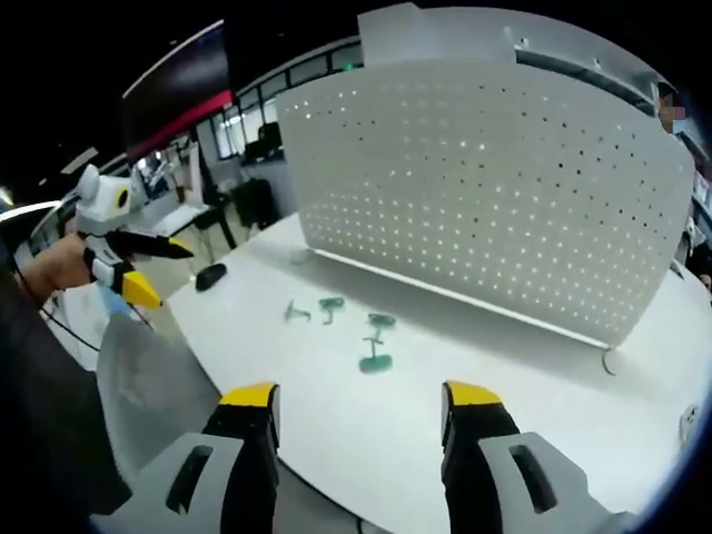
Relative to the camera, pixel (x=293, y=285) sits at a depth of 47 cm.
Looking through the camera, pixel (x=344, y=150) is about 34 cm away.
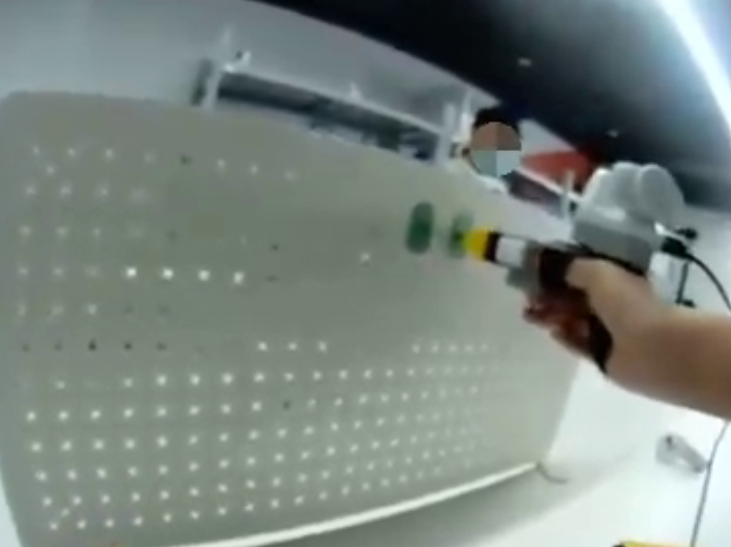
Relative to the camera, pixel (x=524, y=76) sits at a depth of 317 cm.
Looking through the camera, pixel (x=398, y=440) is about 42 cm away.
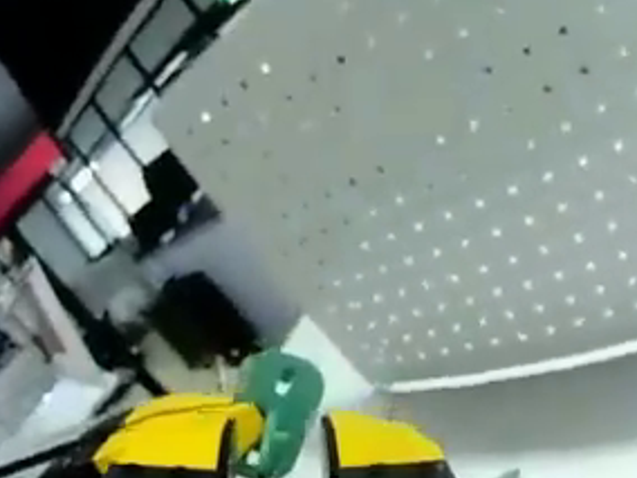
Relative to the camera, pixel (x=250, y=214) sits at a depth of 41 cm.
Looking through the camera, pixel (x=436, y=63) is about 26 cm away.
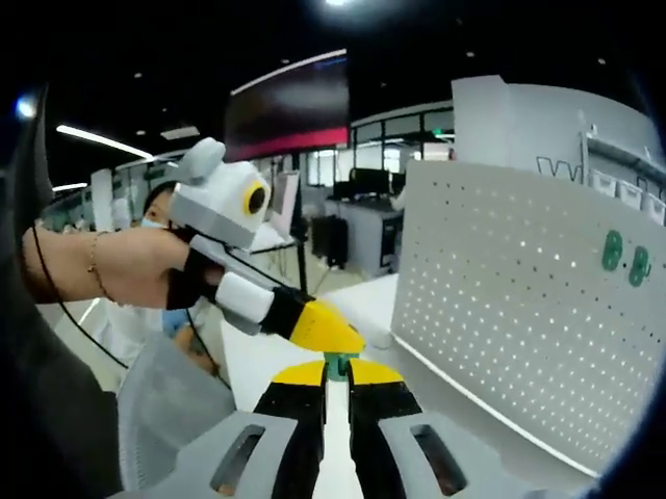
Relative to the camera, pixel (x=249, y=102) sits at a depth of 65 cm.
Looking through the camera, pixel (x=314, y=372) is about 9 cm away.
